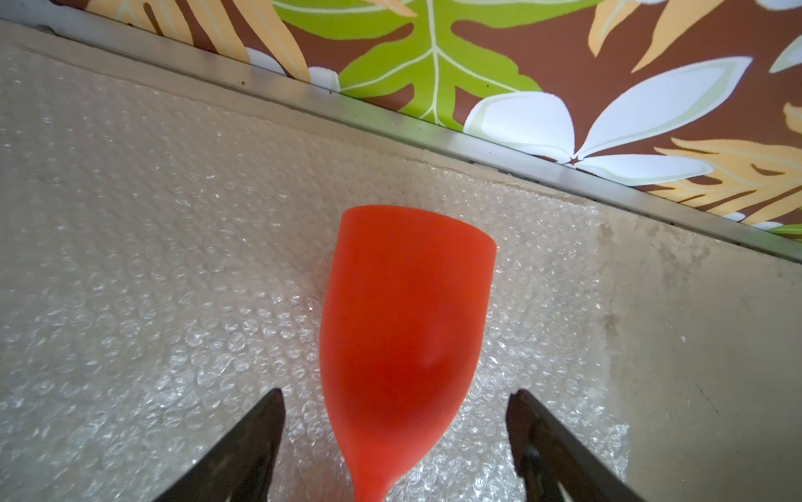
Question: Does the flattened bubble wrap sheet at pixel <174, 283> appear on the right-hand side relative to the gripper?
Answer: No

Question: how far forward along the tool axis is the flattened bubble wrap sheet at pixel <174, 283> relative to the finger tips
I need it in cm.
Answer: Roughly 7.0 centimeters ahead of the tips.

